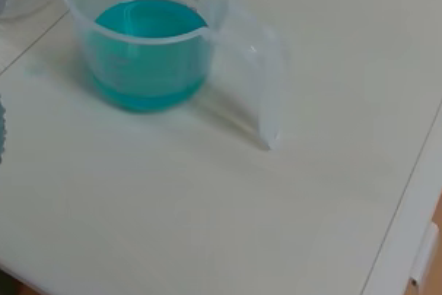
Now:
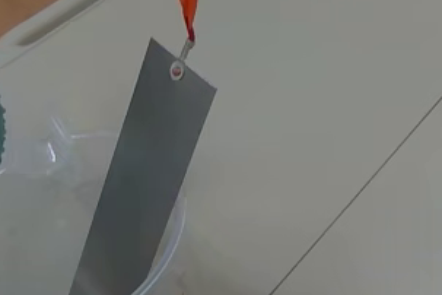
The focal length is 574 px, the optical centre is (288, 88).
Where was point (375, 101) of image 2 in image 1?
out of view
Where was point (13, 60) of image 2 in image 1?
out of view
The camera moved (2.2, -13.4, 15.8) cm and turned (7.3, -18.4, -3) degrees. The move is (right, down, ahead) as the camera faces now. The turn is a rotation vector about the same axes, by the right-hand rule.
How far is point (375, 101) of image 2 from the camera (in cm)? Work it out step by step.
In image 1: out of view, so can't triangulate
Depth by eye ≈ 36.6 cm
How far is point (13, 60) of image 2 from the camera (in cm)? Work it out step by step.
In image 1: out of view, so can't triangulate
Depth by eye ≈ 40.9 cm
